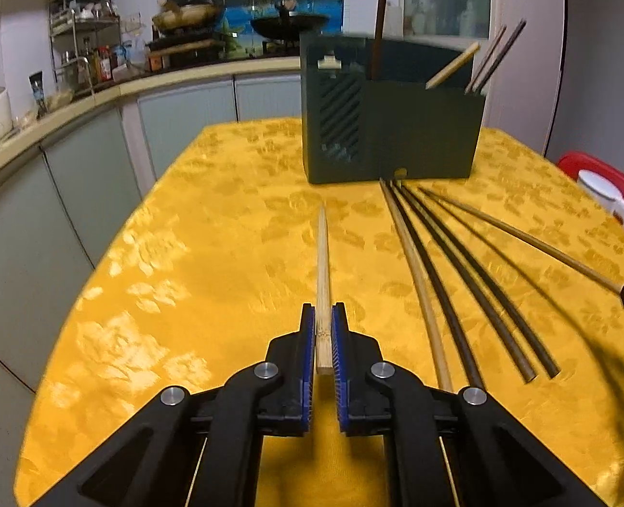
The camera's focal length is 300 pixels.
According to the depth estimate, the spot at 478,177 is 341 millimeters from the camera.
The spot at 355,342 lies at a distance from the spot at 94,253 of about 929 millimeters.
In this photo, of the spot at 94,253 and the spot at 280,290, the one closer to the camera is the spot at 280,290.
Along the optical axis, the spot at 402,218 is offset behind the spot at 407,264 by 45 millimeters.
